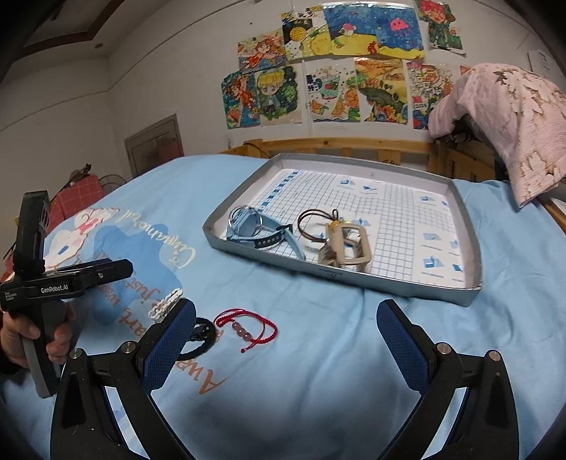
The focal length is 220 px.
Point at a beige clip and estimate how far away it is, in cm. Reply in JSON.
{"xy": [331, 254], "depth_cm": 22.8}
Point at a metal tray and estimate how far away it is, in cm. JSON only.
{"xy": [393, 176], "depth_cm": 35.1}
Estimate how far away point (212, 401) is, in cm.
12.1
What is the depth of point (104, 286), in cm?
20.4
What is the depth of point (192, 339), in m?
0.180
